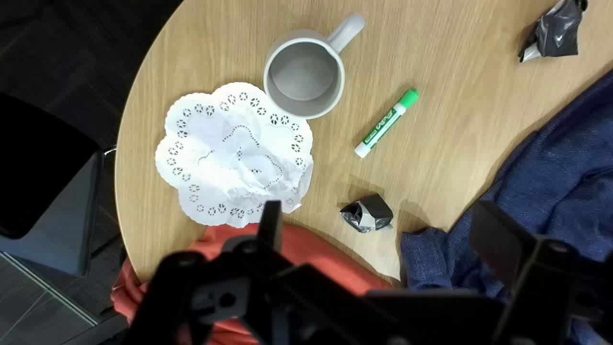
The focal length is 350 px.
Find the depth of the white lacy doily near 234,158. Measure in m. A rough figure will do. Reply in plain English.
From the viewpoint of this photo, the white lacy doily near 234,158 is 0.51 m away.
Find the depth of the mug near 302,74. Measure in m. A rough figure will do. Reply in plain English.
From the viewpoint of this photo, the mug near 302,74 is 0.46 m away.
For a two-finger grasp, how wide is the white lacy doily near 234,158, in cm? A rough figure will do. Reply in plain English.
The breadth of the white lacy doily near 234,158 is about 24 cm.
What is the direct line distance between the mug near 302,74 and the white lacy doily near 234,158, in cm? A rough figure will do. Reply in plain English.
In the real scene, the mug near 302,74 and the white lacy doily near 234,158 are separated by 15 cm, point to point.
